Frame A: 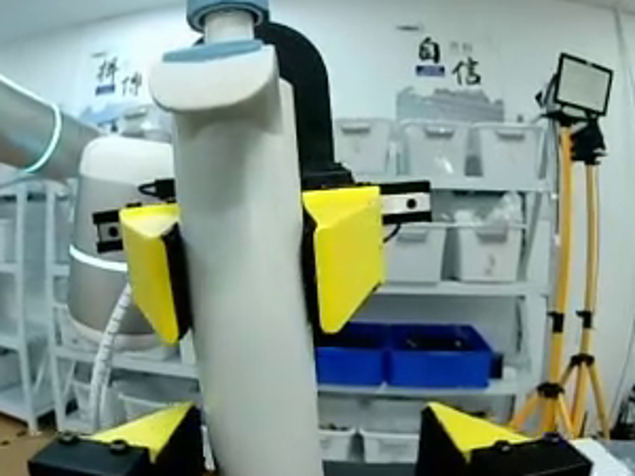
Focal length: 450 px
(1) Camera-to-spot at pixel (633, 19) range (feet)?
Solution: 6.9 ft or so.
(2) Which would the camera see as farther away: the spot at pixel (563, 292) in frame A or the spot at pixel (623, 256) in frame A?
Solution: The spot at pixel (623, 256) in frame A is deeper.
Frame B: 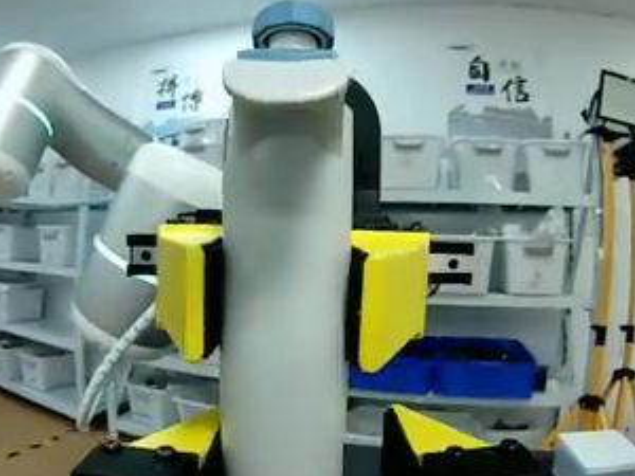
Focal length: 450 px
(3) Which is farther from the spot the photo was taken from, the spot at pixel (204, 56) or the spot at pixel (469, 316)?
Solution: Probably the spot at pixel (204, 56).
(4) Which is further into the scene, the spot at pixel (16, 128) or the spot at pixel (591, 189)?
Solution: Farther: the spot at pixel (591, 189)
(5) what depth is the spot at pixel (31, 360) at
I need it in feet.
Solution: The spot at pixel (31, 360) sits about 8.0 ft away.
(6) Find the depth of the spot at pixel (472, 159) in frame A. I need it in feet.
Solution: About 5.9 ft.
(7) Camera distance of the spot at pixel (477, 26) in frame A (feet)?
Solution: Roughly 7.4 ft from the viewpoint.
